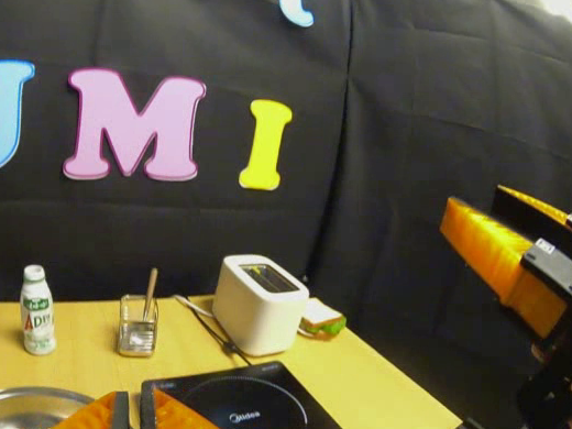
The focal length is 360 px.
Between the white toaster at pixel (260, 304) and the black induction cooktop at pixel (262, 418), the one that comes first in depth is the black induction cooktop.
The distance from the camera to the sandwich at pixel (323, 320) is 76.8 cm.
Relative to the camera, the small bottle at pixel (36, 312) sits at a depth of 48.1 cm.
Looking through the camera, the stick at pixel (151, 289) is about 68.0 cm away.
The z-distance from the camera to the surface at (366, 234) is 128.6 cm.
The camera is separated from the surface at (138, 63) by 74.2 cm.
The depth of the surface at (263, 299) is 65.9 cm.
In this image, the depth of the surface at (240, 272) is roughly 75.2 cm.
